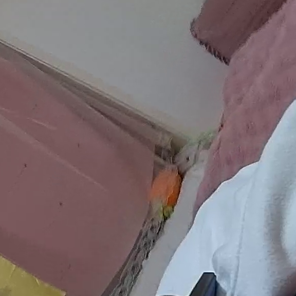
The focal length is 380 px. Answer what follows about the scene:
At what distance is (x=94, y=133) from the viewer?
172.7cm

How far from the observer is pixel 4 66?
179.3 centimetres

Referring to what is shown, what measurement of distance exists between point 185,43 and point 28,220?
3.830 ft

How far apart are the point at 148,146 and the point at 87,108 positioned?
336mm

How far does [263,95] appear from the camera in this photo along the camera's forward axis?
115.0cm

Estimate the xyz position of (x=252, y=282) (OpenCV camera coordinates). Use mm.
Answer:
(31, 41, 111)

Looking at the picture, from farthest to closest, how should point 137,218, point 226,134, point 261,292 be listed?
point 137,218 > point 226,134 > point 261,292

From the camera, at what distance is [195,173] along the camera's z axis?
164.3 cm

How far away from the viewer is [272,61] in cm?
112.3

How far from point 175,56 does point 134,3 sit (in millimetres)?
403

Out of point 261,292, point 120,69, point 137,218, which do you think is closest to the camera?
point 261,292

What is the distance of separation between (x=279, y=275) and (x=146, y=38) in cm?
193.8

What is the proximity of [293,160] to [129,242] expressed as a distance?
150.0 centimetres

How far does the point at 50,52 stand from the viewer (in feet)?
6.055

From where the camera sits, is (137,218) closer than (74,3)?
Yes

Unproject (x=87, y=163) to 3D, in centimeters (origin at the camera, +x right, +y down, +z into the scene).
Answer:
(-26.7, 6.3, 167.1)

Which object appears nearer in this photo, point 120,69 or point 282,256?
point 282,256

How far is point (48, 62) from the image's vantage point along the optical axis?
1821mm

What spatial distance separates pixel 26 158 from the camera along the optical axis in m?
1.643

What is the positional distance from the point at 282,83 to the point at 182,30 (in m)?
1.056

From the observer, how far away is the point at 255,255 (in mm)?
113

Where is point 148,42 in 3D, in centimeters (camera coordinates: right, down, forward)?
(-1.7, -53.8, 193.9)
